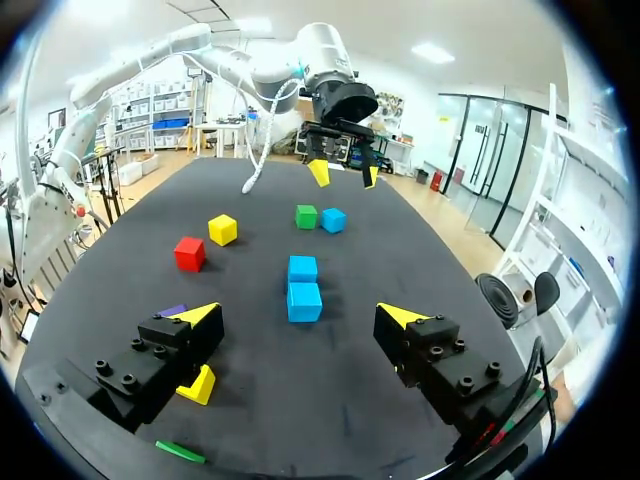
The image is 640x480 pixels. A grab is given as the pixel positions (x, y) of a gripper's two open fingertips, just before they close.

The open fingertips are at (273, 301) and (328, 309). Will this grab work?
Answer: Yes

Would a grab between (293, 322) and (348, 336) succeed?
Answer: No

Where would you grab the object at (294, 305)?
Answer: [[277, 306], [325, 307]]

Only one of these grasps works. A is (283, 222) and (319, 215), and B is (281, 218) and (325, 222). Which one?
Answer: A

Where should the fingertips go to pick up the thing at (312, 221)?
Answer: [[285, 224], [320, 216]]

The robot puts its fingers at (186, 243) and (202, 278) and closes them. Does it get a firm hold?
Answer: Yes

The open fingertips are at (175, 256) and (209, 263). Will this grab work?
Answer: Yes

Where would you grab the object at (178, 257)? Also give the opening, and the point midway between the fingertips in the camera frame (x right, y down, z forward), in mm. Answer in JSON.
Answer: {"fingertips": [[176, 273], [212, 252]], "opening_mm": 58, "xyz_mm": [-139, 38, 237]}

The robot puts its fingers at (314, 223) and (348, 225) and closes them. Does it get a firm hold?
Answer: No

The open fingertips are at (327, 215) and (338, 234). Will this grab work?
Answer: Yes

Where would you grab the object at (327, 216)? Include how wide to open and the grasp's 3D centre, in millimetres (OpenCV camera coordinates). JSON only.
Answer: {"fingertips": [[320, 216], [344, 234]], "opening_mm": 65, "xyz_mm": [45, -13, 371]}

